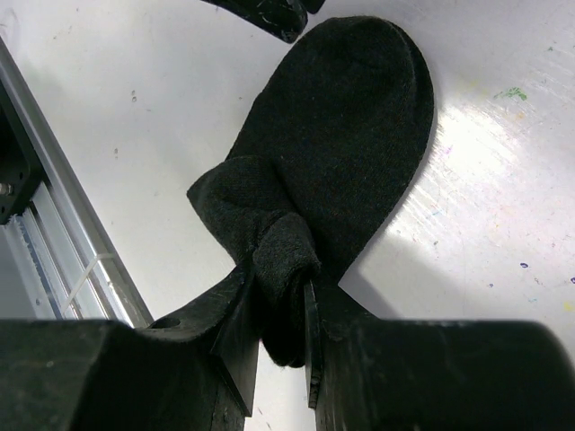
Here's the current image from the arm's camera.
Input: The point at [154, 83] is how far from the camera?
Output: Around 23.5 centimeters
Input: How far off is the point at [176, 180] from whoever took this picture?
Output: Around 21.8 centimeters
Input: Say how far the point at [176, 221] is from the black sock at [350, 135].
Output: Around 12.1 centimeters
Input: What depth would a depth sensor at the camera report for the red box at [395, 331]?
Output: I can't answer that: there isn't a red box in the photo.
